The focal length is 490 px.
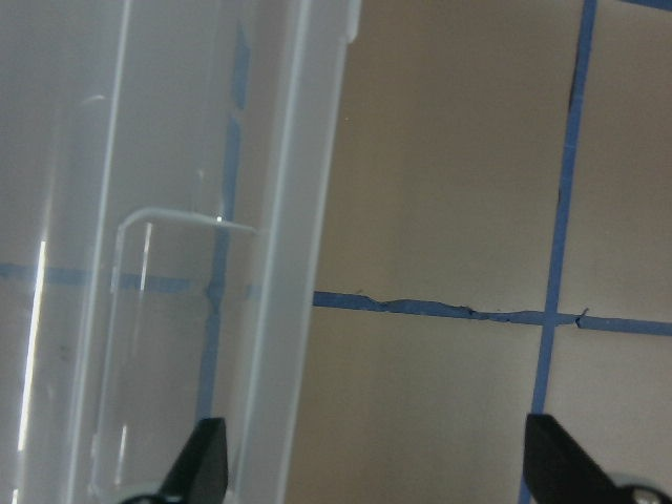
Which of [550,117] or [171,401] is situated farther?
[550,117]

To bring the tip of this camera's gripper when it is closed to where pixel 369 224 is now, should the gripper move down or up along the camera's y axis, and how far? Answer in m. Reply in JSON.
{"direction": "up", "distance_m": 0.077}

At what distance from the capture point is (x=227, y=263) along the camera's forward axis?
1.041ft

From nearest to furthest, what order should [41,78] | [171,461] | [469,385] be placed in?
[41,78]
[171,461]
[469,385]

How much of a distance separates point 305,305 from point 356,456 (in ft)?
0.370

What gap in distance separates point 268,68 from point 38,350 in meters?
0.230

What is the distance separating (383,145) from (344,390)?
0.555 ft

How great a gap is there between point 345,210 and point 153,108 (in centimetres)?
13.8

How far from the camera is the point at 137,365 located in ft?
1.026

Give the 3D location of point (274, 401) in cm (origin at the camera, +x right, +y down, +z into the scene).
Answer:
(-4.6, 10.3, 32.7)

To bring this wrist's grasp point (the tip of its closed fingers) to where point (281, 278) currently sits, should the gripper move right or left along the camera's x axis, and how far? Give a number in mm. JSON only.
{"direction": "left", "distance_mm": 51}

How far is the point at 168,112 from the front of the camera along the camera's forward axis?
307 mm

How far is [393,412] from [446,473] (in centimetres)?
6.2

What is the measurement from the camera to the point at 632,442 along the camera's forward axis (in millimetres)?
368

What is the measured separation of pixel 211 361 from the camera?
320mm

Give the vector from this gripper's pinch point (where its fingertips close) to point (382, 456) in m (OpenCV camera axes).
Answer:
(0.017, 0.086, 0.181)

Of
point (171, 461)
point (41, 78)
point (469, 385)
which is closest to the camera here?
point (41, 78)

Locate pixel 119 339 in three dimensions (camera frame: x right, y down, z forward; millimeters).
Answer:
(-143, 58, 310)

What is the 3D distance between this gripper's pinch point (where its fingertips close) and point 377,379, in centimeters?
18.0

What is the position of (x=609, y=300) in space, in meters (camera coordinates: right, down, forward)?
(0.197, 0.038, 0.357)

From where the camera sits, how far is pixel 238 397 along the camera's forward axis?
0.324m

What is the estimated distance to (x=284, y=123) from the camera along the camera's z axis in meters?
0.317

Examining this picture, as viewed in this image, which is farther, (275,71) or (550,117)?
(550,117)

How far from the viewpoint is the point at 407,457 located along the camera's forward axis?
0.343 metres

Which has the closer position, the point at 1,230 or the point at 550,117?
the point at 1,230

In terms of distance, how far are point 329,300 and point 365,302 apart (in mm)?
25

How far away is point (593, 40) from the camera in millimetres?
343
